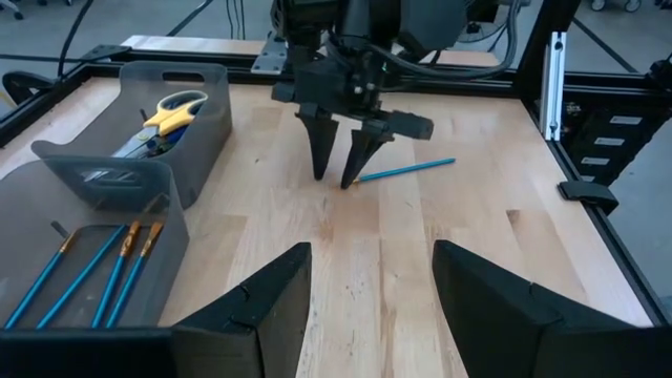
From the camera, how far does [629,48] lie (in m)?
2.58

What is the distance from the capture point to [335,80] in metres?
0.30

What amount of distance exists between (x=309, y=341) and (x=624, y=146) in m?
0.62

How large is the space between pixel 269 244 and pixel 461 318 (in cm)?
27.2

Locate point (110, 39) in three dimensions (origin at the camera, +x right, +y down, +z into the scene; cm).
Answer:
(-187.6, -126.1, 277.0)

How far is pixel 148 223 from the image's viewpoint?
1.139ft

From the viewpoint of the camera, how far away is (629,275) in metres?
0.32

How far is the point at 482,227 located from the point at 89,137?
44.4cm

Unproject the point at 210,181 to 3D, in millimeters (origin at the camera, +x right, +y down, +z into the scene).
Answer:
(-151, -13, 401)

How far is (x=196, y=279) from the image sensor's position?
310 millimetres

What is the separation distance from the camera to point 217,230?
349 mm

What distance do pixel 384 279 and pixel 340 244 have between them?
0.185 feet

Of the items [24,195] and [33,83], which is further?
[33,83]

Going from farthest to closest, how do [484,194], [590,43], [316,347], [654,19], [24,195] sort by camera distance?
[654,19] → [590,43] → [484,194] → [24,195] → [316,347]

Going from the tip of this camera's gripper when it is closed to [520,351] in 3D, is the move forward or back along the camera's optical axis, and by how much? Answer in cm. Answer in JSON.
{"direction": "back", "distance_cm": 4.7}

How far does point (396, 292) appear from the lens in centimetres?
30.4

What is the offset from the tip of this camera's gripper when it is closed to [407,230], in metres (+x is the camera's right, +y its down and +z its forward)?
(0.062, 0.020, 0.243)

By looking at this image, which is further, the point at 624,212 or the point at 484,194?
the point at 624,212

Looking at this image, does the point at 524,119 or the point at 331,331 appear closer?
the point at 331,331

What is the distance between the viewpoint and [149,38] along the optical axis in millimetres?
662

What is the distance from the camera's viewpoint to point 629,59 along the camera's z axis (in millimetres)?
2460

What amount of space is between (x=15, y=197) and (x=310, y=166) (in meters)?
0.28

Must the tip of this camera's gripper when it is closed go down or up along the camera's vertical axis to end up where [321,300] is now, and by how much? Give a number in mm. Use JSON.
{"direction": "down", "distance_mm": 76}

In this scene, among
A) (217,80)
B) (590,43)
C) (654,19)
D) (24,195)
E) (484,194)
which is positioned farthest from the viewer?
(654,19)

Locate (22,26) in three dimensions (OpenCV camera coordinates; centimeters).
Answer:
(-273.8, -143.6, 292.8)

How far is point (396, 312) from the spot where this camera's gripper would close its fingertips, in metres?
0.20

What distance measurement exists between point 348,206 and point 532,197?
0.21 meters
